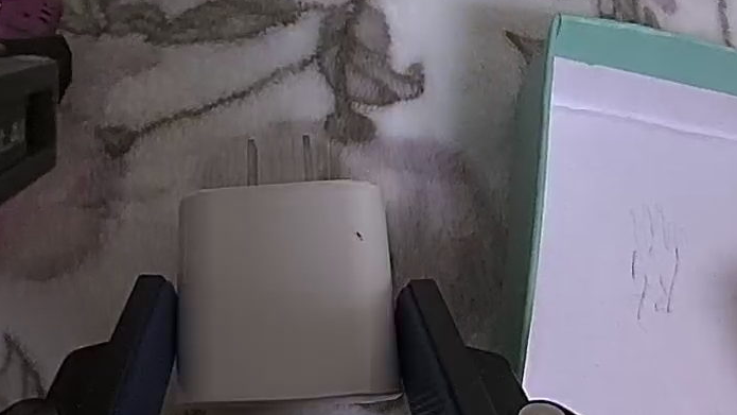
If you guide a person sharing the camera's view toward the teal-rimmed white box at (571, 54) by clock directions, with 12 straight ahead, is it closer to 9 o'clock or 3 o'clock? 3 o'clock
Suppose a toy car drives from the teal-rimmed white box at (571, 54) straight to the photo's left side. Does it have to cross the middle of the photo? yes
